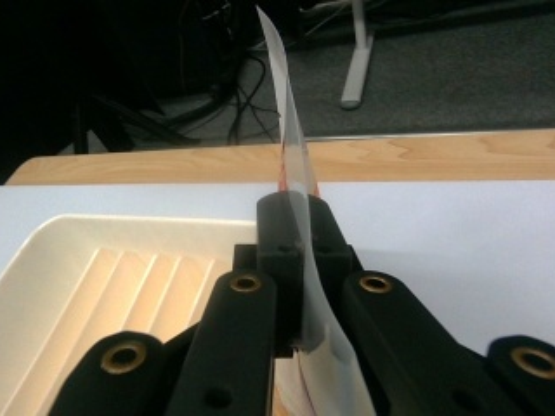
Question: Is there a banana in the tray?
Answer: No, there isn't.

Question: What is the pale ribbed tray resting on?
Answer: It is resting on the white surface of the table.

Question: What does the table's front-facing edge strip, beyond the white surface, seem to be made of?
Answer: Wood or wood-look material

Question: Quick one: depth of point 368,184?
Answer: 34cm

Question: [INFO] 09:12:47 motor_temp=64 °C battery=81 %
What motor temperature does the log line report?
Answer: 64 °C

